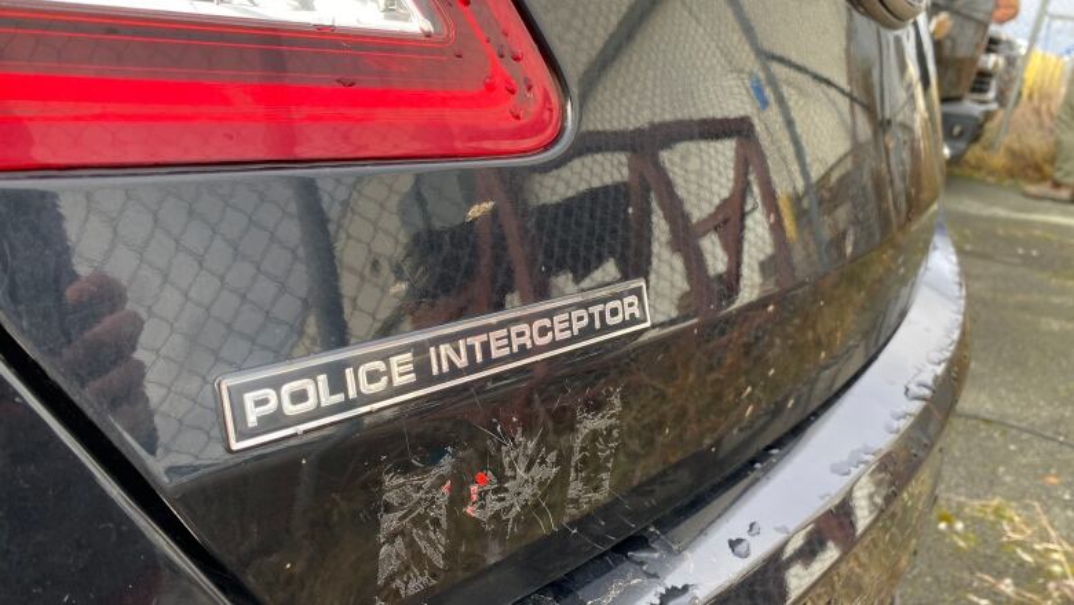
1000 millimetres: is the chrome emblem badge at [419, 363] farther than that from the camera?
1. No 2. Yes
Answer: 1
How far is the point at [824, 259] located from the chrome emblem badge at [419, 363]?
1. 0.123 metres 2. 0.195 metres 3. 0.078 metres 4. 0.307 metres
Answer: 4
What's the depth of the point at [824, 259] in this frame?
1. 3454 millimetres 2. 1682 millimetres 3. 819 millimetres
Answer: 3
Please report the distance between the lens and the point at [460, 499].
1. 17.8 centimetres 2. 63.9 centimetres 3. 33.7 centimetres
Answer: 2
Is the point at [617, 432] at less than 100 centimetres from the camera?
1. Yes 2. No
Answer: 1
